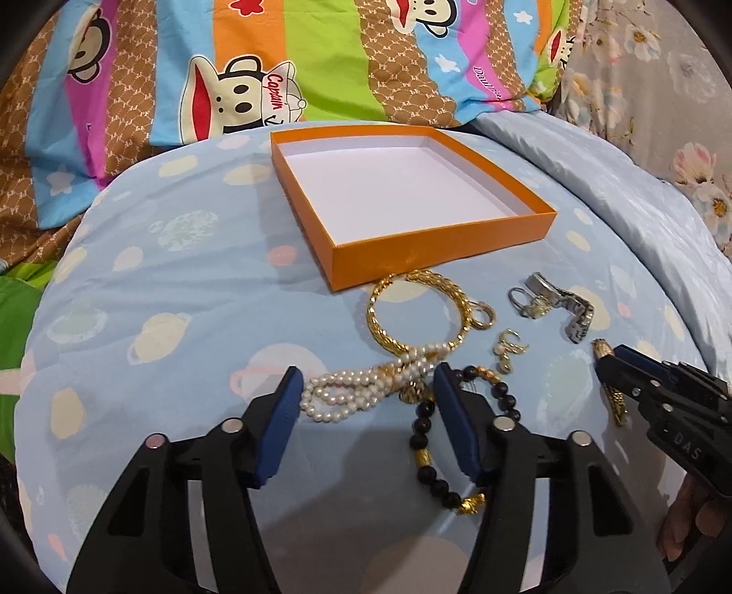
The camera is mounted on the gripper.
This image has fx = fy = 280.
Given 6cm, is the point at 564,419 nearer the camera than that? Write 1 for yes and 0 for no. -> 0
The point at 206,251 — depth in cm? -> ~16.8cm
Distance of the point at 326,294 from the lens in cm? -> ~15.6cm
